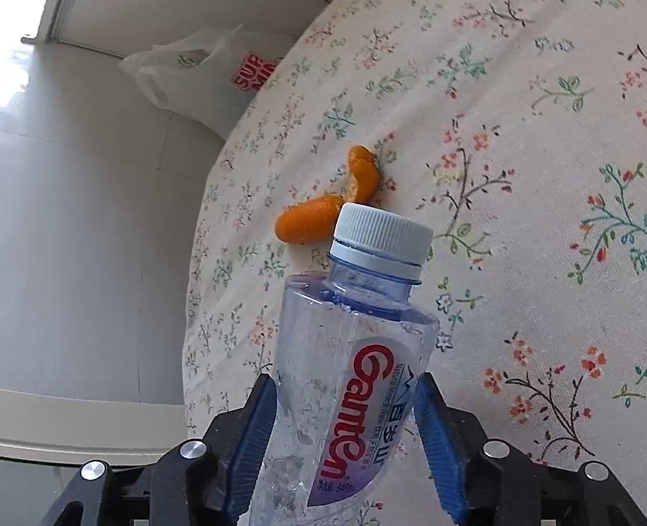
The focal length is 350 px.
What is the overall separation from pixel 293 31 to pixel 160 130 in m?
0.416

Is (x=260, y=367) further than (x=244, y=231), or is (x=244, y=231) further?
(x=244, y=231)

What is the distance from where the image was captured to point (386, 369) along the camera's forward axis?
9.4cm

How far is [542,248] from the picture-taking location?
127mm

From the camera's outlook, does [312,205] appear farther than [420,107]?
Yes

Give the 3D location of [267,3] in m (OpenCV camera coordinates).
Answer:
(-0.149, -0.643, 0.683)

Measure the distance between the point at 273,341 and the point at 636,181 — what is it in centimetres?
25.7

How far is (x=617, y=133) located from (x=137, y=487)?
0.208 m

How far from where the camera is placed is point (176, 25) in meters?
0.675

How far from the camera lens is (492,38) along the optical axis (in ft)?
0.527

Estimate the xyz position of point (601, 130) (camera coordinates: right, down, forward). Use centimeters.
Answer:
(11.9, -6.3, 11.0)

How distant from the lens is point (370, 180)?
7.94 inches

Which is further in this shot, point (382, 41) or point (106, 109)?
point (106, 109)

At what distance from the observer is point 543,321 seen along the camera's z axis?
0.121 m

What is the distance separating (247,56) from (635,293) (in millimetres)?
794

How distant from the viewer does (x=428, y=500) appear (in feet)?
0.455

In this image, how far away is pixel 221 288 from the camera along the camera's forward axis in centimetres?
36.7
